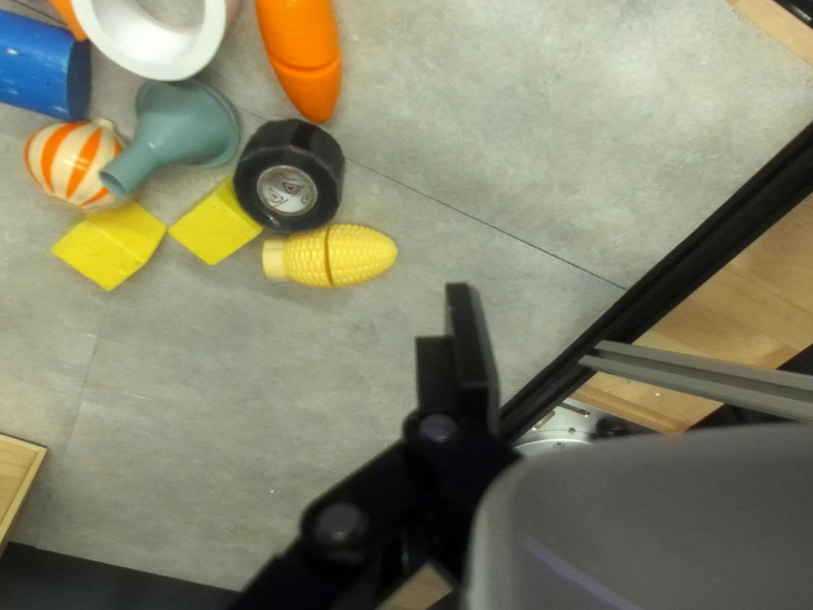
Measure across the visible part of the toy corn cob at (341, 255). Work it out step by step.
Actual size ≈ 8.0 cm
Edges: (262, 255), (397, 255)
Apparent size = 397 - 262 = 135 px
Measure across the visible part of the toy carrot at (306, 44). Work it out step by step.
Actual size ≈ 3.4 cm
Edges: (267, 53), (339, 38)
Apparent size = √((339 - 267)² + (53 - 38)²) = 74 px
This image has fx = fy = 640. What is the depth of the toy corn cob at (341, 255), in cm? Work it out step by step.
Distance from the camera = focal length × actual size / apparent size = 640 × 8.0 / 135 = 37.9 cm
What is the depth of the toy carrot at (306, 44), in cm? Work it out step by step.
Distance from the camera = focal length × actual size / apparent size = 640 × 3.4 / 74 = 29.4 cm
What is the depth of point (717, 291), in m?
0.414
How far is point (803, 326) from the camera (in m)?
0.432
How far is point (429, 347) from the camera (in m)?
0.135
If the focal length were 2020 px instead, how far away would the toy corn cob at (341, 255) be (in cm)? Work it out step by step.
Distance from the camera = focal length × actual size / apparent size = 2020 × 8.0 / 135 = 119.7 cm
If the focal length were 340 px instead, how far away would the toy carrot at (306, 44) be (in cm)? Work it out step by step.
Distance from the camera = focal length × actual size / apparent size = 340 × 3.4 / 74 = 15.6 cm
